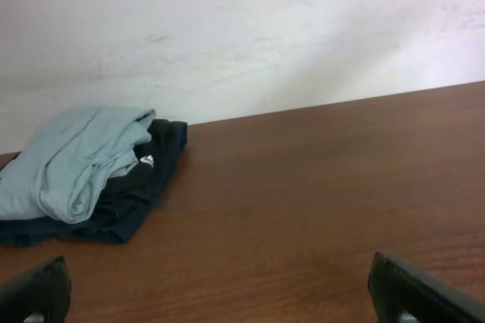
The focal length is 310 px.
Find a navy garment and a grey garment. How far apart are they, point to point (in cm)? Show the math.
Navy garment: at (132, 191), depth ≈ 38.2 cm
Grey garment: at (78, 153), depth ≈ 39.0 cm
Offset in the image plane ≈ 8.5 cm
Depth offset = 39.0 - 38.2 = 0.8 cm
Total distance = √(offset in the image plane² + depth offset²) = √(8.5² + 0.8²) = 8.5 cm
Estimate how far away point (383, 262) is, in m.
0.088
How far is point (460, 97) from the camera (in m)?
0.586
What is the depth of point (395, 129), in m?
0.509
